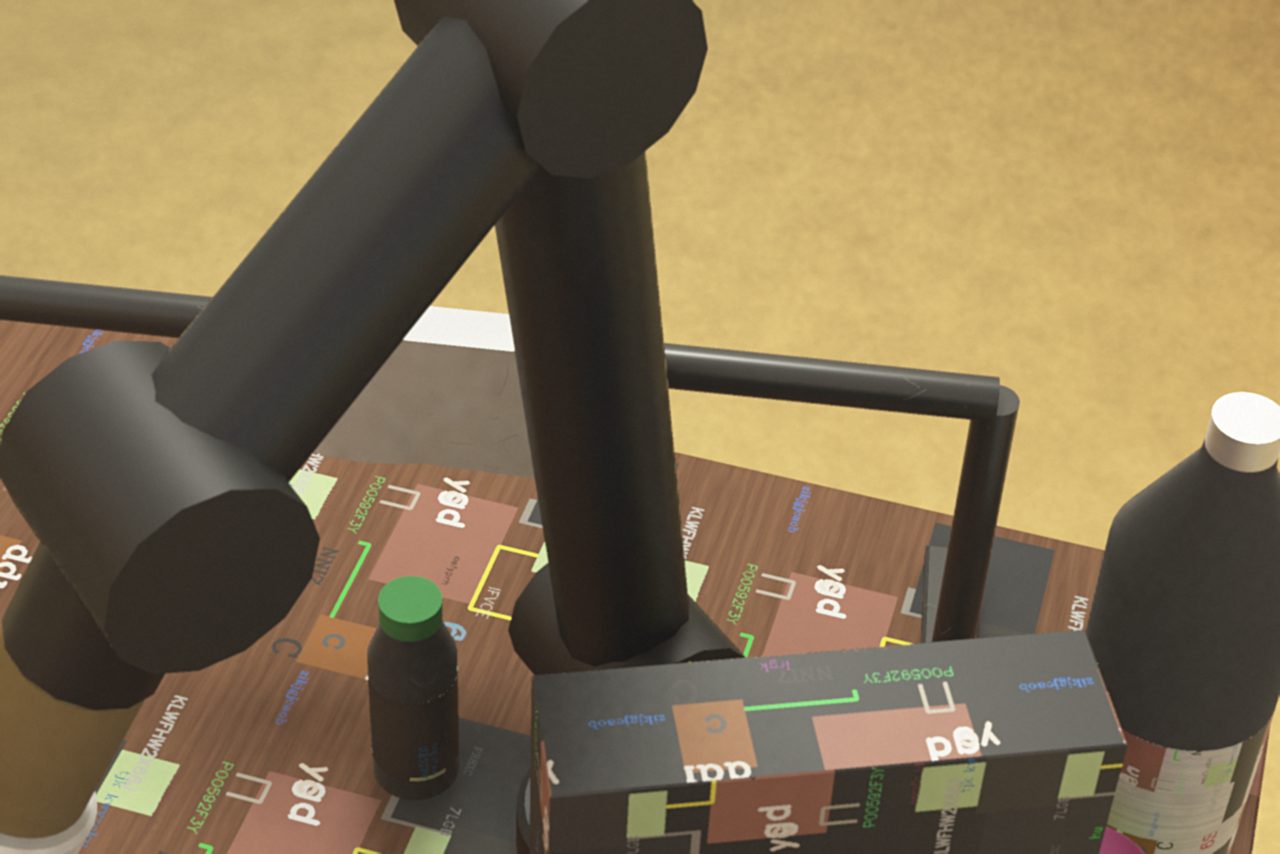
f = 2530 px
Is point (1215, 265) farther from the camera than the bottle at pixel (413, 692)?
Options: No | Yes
Yes
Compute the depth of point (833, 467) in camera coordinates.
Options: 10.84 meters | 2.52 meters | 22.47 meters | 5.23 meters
2.52 meters
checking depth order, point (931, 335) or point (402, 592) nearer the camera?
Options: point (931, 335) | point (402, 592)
point (402, 592)
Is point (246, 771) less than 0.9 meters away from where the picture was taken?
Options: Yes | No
No
